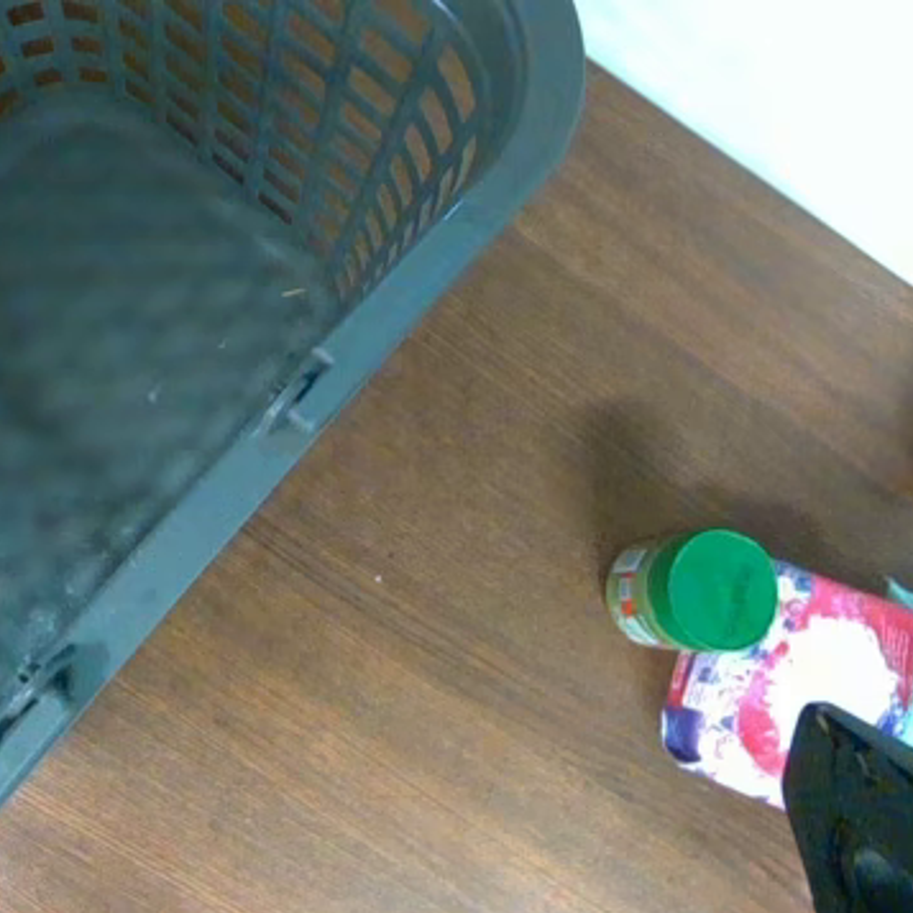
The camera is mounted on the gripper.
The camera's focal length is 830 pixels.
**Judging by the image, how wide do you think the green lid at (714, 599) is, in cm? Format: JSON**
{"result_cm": 7.0}

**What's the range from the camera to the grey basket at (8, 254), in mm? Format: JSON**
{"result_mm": 468}

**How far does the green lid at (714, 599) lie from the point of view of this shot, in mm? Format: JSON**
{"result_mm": 448}

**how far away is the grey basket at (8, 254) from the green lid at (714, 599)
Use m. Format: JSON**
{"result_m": 0.436}

